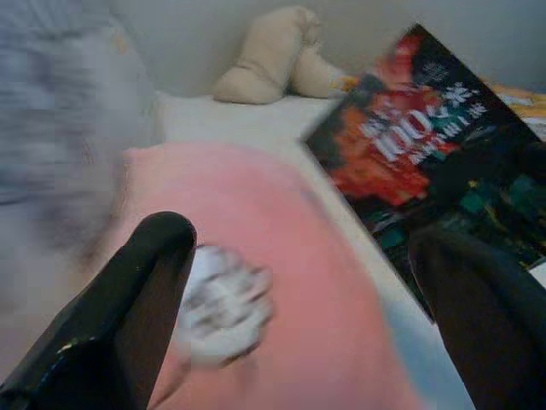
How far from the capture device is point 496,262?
0.242 feet

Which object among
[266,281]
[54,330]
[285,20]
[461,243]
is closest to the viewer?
[54,330]

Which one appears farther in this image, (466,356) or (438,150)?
(438,150)

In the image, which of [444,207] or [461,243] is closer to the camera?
[461,243]

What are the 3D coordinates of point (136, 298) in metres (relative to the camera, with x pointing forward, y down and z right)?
(0.065, 0.018, -0.026)

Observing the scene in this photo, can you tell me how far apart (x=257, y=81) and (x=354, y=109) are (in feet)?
2.666

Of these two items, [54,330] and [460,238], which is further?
[460,238]

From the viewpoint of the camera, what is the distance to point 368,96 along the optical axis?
0.305 meters

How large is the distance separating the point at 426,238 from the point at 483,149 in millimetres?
198

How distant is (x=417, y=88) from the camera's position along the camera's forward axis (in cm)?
27.6

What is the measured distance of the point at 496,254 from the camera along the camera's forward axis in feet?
0.253

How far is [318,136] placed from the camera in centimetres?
34.5

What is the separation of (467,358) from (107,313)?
3.00 inches

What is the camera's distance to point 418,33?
270 millimetres

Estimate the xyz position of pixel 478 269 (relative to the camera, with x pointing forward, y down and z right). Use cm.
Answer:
(7.4, 1.4, 4.4)

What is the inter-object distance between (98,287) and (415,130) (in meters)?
0.273

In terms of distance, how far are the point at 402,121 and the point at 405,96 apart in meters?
0.020

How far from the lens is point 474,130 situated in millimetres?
254

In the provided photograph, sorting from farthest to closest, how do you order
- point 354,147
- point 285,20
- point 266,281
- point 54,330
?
point 285,20 > point 354,147 > point 266,281 > point 54,330

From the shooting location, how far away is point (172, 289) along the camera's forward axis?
0.281 ft

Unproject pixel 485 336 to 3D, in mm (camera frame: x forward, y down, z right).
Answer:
(70, 27, 43)

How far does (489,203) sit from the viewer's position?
252mm

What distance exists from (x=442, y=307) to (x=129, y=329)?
73 mm
